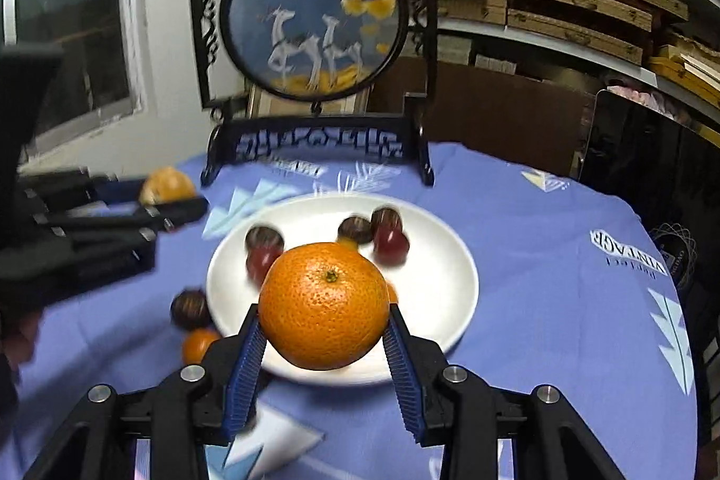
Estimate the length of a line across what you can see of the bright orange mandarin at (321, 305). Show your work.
Actual size ≈ 4.3 cm
Endpoints: (276, 350), (369, 260)
Apparent size = √((369 − 276)² + (350 − 260)²) = 129 px
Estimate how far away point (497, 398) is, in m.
0.067
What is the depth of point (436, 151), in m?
0.610
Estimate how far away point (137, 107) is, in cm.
120.8
